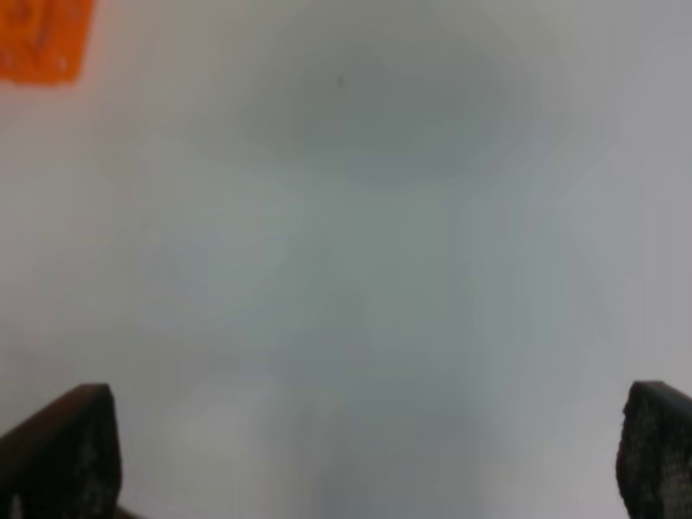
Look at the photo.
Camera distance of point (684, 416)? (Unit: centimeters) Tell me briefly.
Close to 10.2 centimeters.
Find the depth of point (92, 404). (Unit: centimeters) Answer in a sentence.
It's 10.7 centimeters away.
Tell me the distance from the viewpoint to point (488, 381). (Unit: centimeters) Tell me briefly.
Roughly 32.2 centimeters from the viewpoint.
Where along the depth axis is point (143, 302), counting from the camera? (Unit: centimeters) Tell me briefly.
Looks like 33.8 centimeters.
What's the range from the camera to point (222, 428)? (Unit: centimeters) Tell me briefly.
Somewhere near 32.4 centimeters.
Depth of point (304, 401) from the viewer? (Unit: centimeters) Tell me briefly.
Maybe 32.4 centimeters.
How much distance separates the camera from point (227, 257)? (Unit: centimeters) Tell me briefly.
33.9 centimeters, roughly.
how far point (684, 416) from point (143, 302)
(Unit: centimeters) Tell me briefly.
~28.3 centimeters
